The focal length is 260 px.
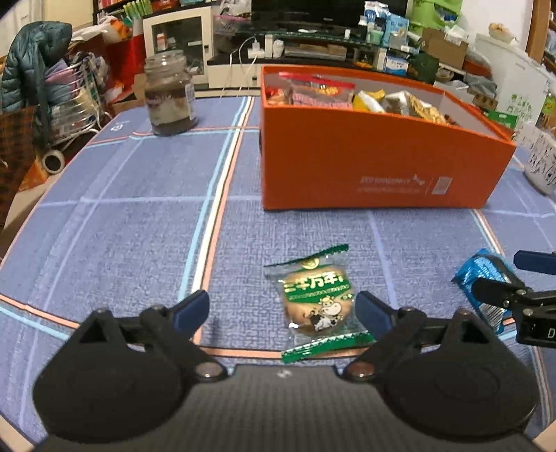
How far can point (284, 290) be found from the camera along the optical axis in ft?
0.570

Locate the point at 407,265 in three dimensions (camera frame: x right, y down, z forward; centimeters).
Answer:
(10.8, 3.1, 21.3)

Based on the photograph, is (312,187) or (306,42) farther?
(306,42)

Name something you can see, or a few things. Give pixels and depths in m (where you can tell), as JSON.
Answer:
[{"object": "glass jar", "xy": [170, 93]}, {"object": "round biscuit", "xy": [314, 300], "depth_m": 0.166}, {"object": "orange box", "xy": [375, 163], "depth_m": 0.214}]

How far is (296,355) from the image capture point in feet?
0.509

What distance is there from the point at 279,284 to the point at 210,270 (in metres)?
0.057

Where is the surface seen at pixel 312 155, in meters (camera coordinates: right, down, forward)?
(0.021, -0.062, 0.204)

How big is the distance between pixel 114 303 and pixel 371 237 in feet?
0.776

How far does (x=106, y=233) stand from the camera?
0.223 m

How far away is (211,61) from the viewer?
1.266 metres

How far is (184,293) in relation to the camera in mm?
187

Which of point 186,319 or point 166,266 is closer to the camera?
point 186,319

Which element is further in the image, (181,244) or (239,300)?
(181,244)

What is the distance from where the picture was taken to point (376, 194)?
0.793ft

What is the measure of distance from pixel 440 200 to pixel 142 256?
31.2 centimetres

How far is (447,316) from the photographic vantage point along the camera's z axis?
17.7 cm

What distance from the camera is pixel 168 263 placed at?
0.205 m

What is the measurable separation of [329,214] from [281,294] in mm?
99
